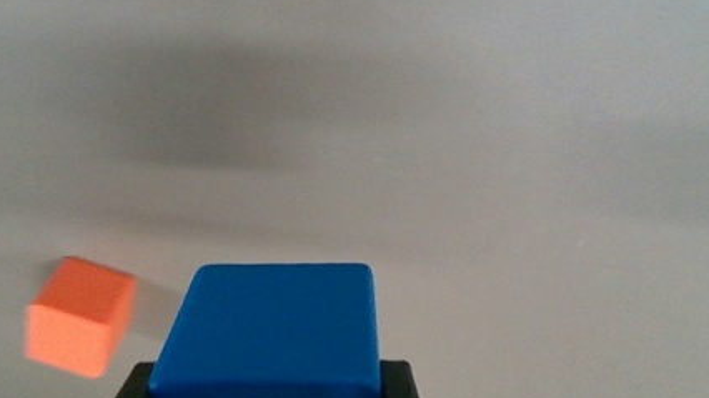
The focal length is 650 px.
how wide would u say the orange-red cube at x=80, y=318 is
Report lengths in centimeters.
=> 6.1cm.
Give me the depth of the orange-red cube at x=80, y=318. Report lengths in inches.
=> 15.6in.
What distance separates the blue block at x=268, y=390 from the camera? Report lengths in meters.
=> 0.132m.
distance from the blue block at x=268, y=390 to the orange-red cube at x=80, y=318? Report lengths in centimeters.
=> 30.0cm.
